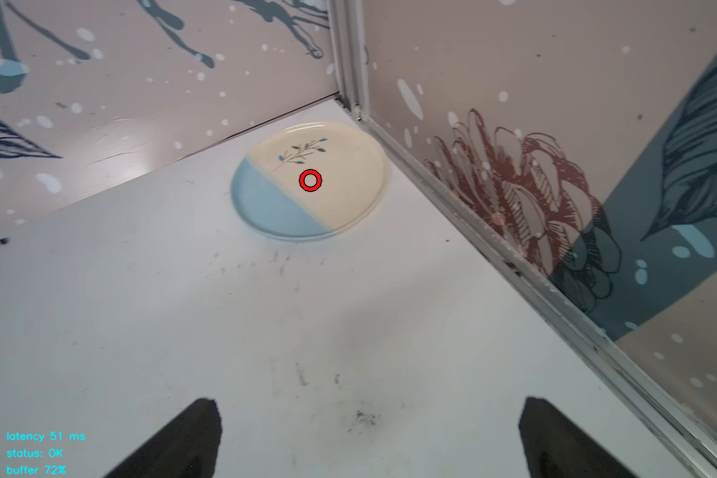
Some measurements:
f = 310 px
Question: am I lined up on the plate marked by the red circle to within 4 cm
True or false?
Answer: False.

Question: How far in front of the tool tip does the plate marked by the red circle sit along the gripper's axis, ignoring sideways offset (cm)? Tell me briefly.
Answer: That'd be 33.0 cm.

